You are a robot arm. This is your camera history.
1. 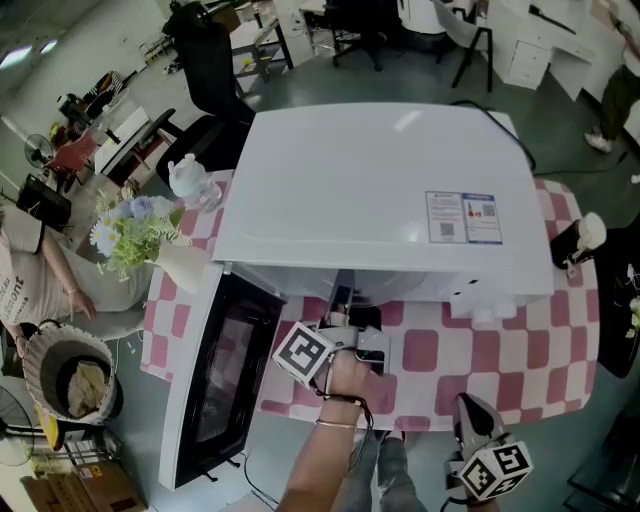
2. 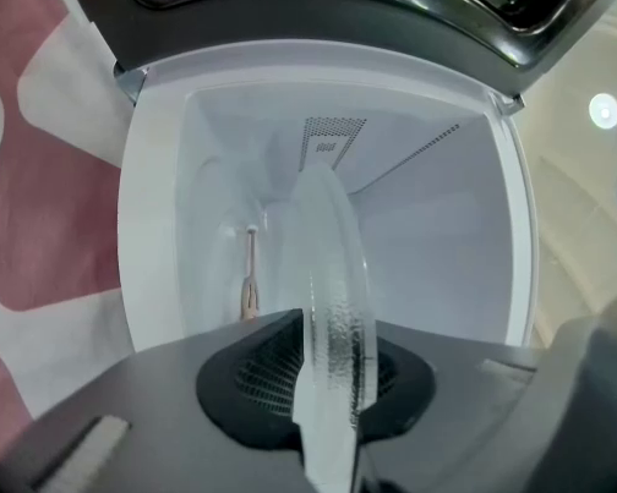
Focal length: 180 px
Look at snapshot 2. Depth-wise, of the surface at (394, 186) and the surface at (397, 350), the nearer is the surface at (397, 350).
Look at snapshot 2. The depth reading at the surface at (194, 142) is 70mm.
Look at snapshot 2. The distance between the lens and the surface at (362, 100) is 76mm.
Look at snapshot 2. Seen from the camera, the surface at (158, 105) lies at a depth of 56mm.
